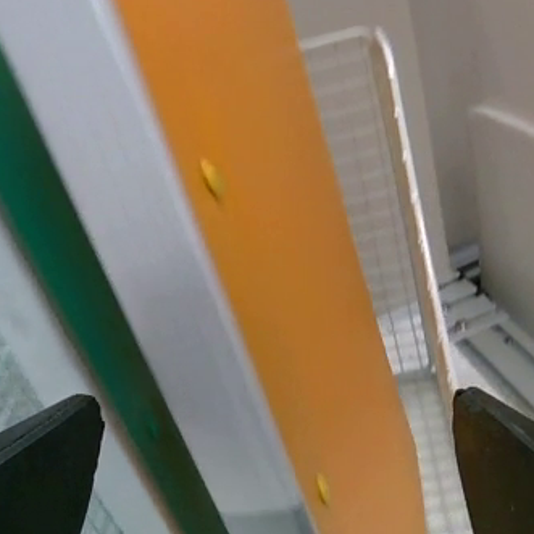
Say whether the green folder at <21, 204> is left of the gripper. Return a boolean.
true

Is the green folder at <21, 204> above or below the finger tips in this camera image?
above

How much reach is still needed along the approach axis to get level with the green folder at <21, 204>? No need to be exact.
2 cm

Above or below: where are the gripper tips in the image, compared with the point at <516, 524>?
above

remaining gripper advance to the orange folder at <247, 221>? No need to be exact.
3 cm

